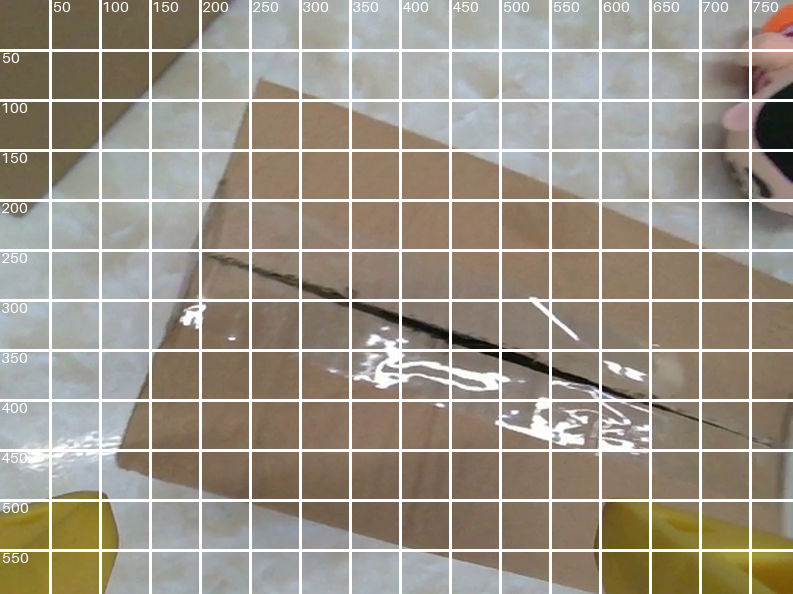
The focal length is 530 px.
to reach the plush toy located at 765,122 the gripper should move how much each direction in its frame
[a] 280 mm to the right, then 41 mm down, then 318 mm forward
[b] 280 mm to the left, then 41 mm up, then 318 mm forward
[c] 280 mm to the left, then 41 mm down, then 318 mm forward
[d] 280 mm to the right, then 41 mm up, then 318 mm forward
d
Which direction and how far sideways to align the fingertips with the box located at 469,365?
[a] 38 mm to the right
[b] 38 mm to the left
a
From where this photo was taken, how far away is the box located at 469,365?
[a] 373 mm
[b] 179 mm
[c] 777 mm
b
